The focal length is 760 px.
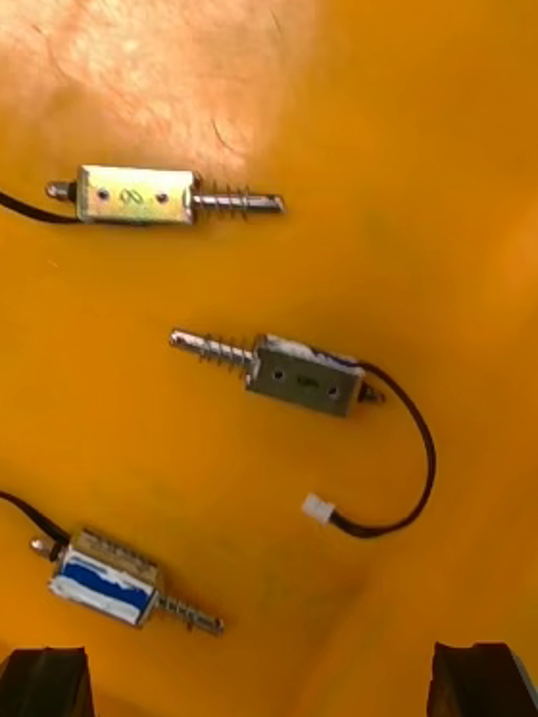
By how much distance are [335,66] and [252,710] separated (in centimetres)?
19.5

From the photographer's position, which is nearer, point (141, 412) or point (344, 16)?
point (344, 16)

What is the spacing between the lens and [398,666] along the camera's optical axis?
0.644ft

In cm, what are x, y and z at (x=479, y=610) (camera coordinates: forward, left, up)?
(17.4, -4.8, -5.7)

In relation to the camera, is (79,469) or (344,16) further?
(79,469)

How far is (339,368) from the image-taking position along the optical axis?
0.667 ft

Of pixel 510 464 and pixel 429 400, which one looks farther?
pixel 429 400

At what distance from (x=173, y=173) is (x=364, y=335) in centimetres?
7.0

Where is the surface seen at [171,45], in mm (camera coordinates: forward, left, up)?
(199, 26, 84)

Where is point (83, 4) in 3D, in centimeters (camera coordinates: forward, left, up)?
(19.6, 5.0, 9.5)

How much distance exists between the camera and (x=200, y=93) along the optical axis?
0.201 meters

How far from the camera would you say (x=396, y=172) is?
8.14 inches

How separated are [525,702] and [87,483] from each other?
6.24 inches

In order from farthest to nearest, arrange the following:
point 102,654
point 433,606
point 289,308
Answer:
1. point 102,654
2. point 289,308
3. point 433,606

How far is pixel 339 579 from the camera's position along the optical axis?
9.17 inches

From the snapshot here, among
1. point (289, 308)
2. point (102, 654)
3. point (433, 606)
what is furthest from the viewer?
point (102, 654)

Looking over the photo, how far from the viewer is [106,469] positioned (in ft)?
0.738

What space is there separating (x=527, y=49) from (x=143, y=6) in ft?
0.343

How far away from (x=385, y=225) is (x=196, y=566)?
11.6cm

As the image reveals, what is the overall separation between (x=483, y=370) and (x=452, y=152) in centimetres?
6.2

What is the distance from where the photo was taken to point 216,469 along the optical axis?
0.225m

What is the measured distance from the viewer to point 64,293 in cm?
21.3

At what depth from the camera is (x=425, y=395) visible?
0.220 metres
